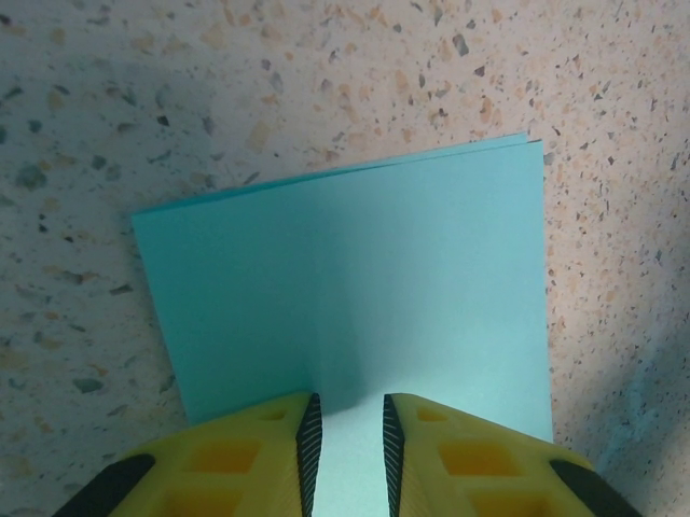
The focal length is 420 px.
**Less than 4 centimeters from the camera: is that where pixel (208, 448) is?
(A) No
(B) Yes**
(A)

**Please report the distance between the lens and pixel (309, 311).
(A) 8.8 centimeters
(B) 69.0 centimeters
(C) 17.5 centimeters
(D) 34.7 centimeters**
(A)

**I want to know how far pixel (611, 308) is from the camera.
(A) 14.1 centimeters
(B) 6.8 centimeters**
(A)

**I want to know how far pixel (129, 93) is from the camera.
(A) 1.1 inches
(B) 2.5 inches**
(B)

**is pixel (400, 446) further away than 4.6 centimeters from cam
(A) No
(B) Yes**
(B)

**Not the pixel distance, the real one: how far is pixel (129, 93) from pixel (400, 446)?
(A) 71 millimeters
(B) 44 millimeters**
(A)

